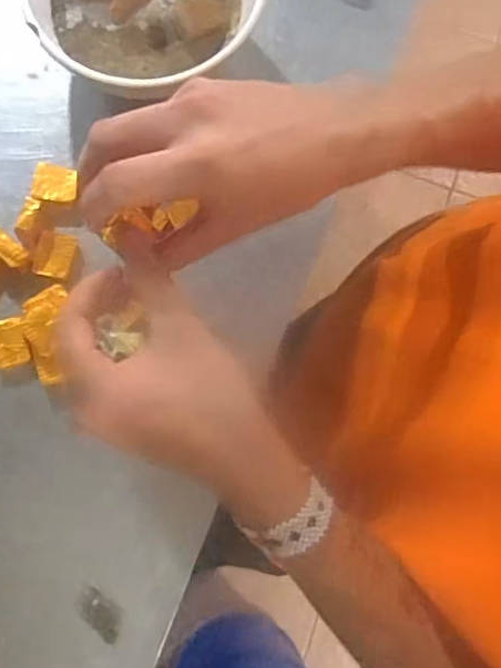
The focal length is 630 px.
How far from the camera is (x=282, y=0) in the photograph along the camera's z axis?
447 mm

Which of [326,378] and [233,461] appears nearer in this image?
[233,461]

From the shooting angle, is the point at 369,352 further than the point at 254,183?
Yes

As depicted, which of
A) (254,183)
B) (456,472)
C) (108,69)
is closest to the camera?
(254,183)

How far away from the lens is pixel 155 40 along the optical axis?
1.308ft

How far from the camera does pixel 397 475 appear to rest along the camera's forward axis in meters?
0.386

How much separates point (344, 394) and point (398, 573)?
0.161 meters

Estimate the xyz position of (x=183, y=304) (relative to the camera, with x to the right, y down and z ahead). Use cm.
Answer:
(-3.4, -1.5, 30.4)

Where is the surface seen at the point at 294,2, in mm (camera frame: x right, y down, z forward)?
(30, -240, 449)

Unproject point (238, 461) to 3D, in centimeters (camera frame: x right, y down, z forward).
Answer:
(-0.7, 5.8, 29.2)

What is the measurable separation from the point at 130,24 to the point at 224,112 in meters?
0.183

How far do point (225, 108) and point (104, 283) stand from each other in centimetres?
9.9

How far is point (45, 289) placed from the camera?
0.392 metres

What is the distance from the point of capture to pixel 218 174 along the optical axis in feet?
0.865

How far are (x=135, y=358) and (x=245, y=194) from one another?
0.089m

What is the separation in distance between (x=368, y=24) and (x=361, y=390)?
10.28 inches

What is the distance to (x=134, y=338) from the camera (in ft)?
0.953

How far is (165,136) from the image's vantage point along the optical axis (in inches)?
10.44

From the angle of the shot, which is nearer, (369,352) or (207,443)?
(207,443)

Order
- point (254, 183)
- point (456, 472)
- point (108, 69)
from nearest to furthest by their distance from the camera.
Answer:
point (254, 183) < point (456, 472) < point (108, 69)

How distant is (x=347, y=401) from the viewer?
1.524 ft

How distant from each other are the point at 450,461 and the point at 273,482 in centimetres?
10.3

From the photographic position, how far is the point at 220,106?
0.263 m
